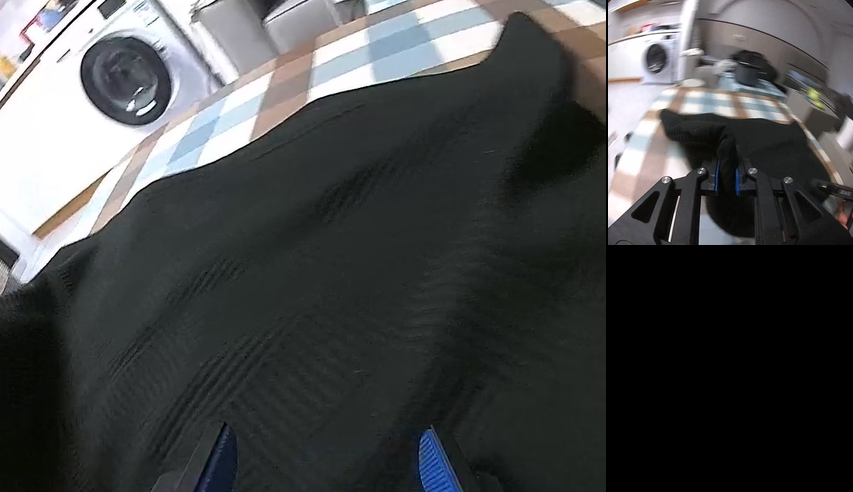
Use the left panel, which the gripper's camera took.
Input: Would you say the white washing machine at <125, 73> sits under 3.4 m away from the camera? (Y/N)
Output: Y.
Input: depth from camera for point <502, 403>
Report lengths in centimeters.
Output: About 12.1 cm.
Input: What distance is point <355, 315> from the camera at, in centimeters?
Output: About 17.1 cm.
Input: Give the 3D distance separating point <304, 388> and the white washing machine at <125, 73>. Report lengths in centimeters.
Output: About 220.4 cm.
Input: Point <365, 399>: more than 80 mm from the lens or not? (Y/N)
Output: Y.
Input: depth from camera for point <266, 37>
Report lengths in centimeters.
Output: About 153.8 cm.
